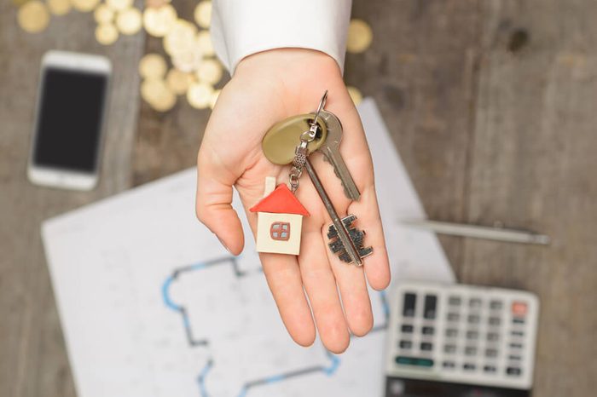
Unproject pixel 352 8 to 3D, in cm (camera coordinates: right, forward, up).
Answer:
(6, 73, 22)

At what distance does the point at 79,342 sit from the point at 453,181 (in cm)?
47

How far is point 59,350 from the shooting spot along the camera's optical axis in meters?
0.73

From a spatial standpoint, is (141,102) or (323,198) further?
(141,102)

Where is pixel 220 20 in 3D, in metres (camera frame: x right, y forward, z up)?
(-0.08, 0.63, 0.18)

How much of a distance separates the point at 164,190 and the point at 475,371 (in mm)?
410

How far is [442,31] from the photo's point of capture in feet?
2.41

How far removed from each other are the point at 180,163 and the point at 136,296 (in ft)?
0.53

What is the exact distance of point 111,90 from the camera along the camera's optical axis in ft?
2.41

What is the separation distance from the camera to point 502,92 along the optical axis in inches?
28.9

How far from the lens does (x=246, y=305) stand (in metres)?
0.73

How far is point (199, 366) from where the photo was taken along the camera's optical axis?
0.72m

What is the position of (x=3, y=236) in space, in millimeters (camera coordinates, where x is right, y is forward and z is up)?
(-344, 734, -44)

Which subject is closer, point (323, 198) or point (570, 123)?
point (323, 198)

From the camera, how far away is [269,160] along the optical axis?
0.57 metres

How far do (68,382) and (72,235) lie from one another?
0.56 feet

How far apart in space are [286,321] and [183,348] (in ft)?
0.72

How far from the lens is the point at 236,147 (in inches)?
21.9

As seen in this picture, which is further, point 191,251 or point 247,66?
point 191,251

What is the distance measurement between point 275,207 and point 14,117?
0.37 m

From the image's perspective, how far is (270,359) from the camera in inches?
28.5
